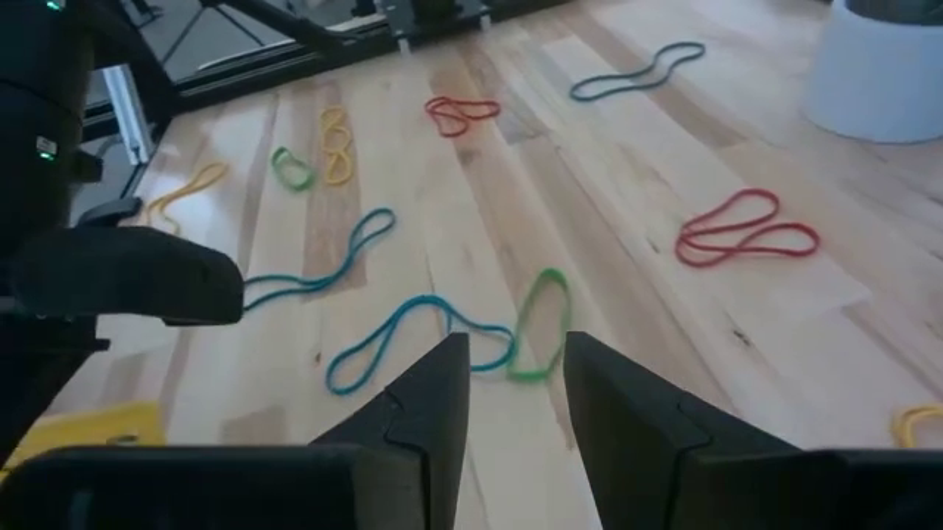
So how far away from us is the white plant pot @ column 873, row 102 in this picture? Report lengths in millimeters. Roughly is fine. 311
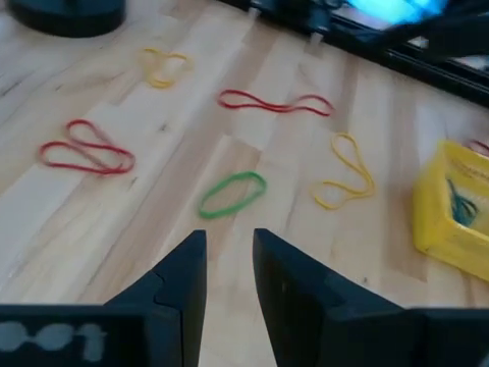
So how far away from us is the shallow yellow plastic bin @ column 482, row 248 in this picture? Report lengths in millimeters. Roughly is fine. 265
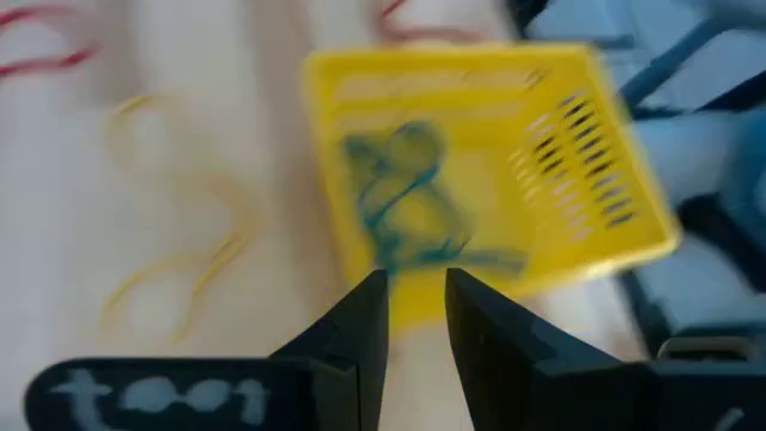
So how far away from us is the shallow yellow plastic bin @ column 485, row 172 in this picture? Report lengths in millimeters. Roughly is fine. 229
